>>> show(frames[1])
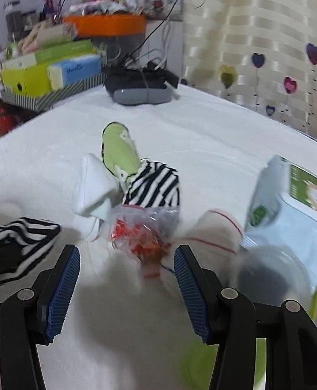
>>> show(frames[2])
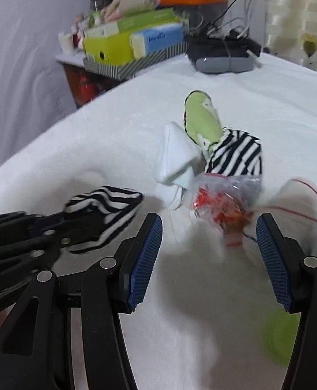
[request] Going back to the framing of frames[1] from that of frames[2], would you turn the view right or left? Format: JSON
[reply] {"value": "right"}
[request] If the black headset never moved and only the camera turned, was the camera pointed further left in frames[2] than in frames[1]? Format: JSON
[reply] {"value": "yes"}
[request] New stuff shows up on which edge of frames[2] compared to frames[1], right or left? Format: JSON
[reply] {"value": "left"}
